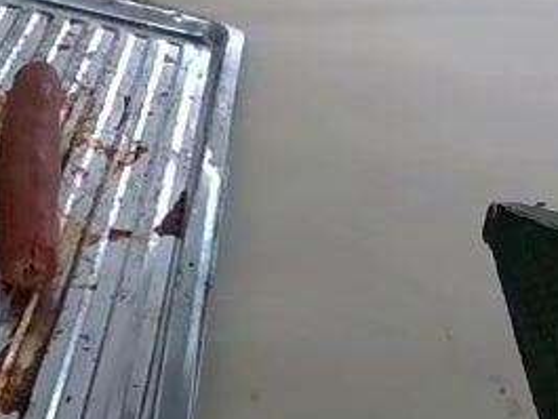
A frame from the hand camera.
Input: How far from the camera would you say point (x=279, y=232) is?
1) 0.091 m 2) 0.245 m 3) 0.150 m
Output: 2
Input: How far from the camera would you say point (x=198, y=102) is?
1) 0.291 m 2) 0.463 m
Output: 1
Input: How far from the camera would you say point (x=308, y=398) is?
1) 0.202 m 2) 0.283 m
Output: 1
Input: How far from the camera would you say point (x=346, y=209) is?
1) 0.147 m 2) 0.263 m 3) 0.472 m
Output: 2
Input: How far from the camera would you say point (x=167, y=28) is?
1) 0.326 m 2) 0.211 m 3) 0.137 m 4) 0.089 m
Output: 1
Input: How far from the camera would you say point (x=285, y=194) is?
1) 0.428 m 2) 0.261 m
Output: 2
